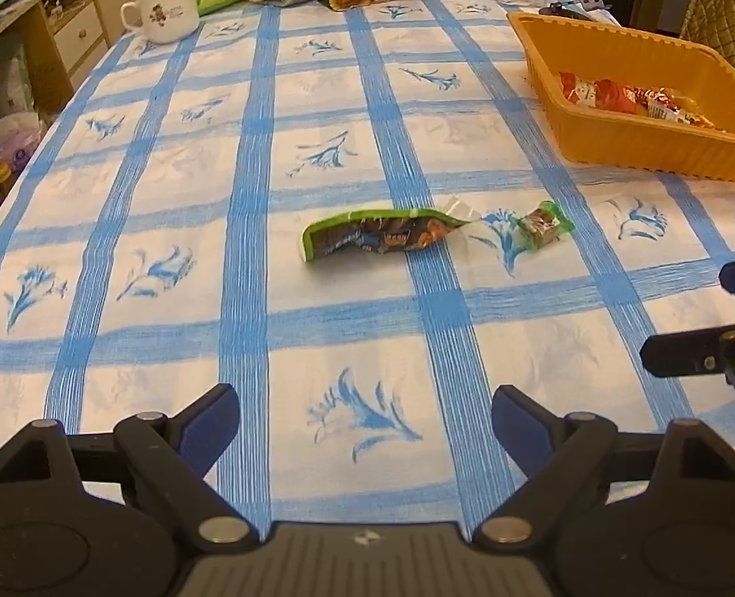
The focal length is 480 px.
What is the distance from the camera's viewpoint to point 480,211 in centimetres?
33.6

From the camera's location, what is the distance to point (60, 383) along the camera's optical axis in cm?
25.9

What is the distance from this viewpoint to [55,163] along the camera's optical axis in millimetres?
405

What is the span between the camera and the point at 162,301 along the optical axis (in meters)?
0.296

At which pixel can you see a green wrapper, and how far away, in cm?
[379, 237], 29.8 cm

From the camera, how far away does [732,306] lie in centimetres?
27.6

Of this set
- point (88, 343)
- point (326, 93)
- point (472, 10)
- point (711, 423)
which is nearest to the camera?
point (711, 423)

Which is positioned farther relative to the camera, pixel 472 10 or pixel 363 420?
pixel 472 10

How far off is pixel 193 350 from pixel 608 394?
0.242 m

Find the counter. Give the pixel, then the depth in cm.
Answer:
[353,331], 28.0 cm

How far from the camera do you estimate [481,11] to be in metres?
0.586

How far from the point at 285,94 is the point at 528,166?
0.810 ft

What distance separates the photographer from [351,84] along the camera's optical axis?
453mm

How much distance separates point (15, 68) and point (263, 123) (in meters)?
1.040

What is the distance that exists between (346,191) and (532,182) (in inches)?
5.74

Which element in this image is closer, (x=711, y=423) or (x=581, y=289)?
(x=711, y=423)

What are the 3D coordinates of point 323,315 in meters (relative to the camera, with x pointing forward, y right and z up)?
(0.286, -0.026, -0.010)

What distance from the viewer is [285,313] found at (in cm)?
28.8

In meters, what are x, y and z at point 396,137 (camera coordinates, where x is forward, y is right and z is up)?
(0.393, 0.024, 0.136)

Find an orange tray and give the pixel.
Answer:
[625, 40]
